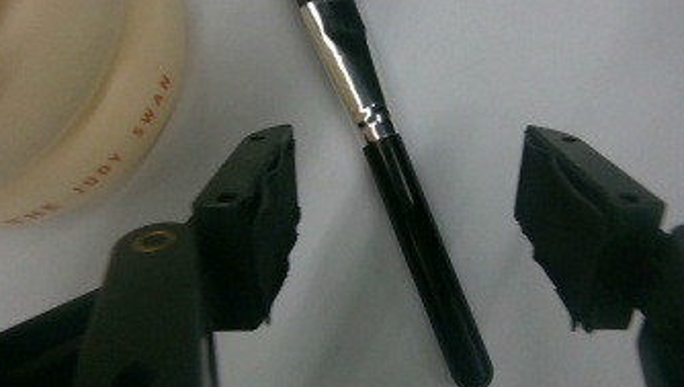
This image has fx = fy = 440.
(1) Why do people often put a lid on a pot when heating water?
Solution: A lid keeps heat in, so the water boils faster.
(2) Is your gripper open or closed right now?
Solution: My gripper is open.
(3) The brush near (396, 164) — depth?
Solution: The depth is 124 millimeters.
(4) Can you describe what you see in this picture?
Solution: A brush with a black handle and a shiny silver metal band lies on a pale surface between two dark gripper fingers, with part of a round cream-coloured object with reddish lettering at the upper left.
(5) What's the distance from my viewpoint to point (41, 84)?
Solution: Approximately 83 millimeters.
